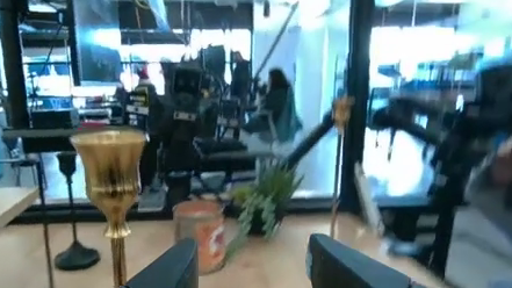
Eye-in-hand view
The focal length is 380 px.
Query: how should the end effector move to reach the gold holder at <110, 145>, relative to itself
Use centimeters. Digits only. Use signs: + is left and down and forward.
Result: 5.2, -1.8, 4.9
